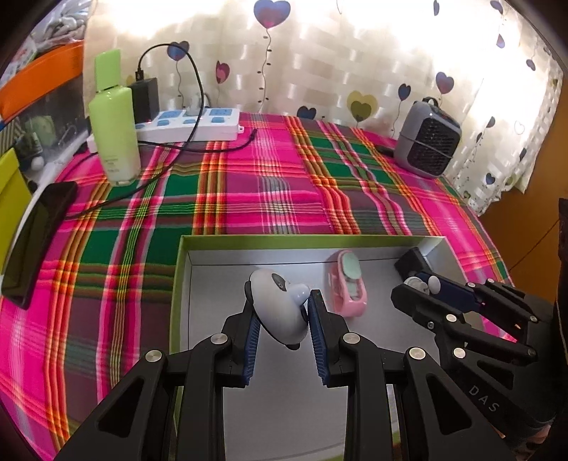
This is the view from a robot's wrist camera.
Operator: Is the surface at x=364, y=353 nearer to the camera than the surface at x=411, y=123, or the other way round?
Robot: the surface at x=364, y=353
Operator: the surface at x=359, y=351 or the surface at x=360, y=279 nearer to camera
Robot: the surface at x=359, y=351
Operator: Which of the two, the surface at x=412, y=256 or the surface at x=414, y=77, is further from the camera?
Robot: the surface at x=414, y=77
Operator: How far from the camera would you say the surface at x=462, y=180 is?
Robot: approximately 63 centimeters
Operator: What is the distance between the surface at x=364, y=353 and the surface at x=414, y=77, measured point to point?
Robot: approximately 56 centimeters
